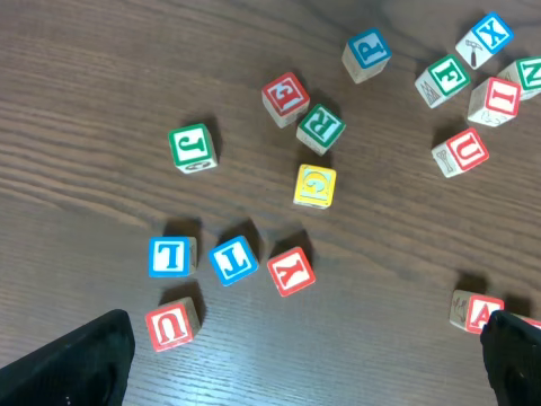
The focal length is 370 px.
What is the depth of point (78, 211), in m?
0.307
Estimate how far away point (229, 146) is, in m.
0.322
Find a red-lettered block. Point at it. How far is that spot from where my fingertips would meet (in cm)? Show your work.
Where the fingertips would meet: at (301, 332), depth ~ 9.5 cm
Red-lettered block: at (291, 270), depth ~ 28.6 cm
Forward = object depth - fingertip depth = 28.6 - 9.5 = 19.1 cm
Right of the fingertips ~ -1.0 cm
Down from the fingertips ~ 1.8 cm
Straight-line distance = sqrt(forward**2 + right**2 + down**2) = sqrt(19.1**2 + (-1.0)**2 + 1.8**2) = 19.2 cm
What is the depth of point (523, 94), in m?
0.321
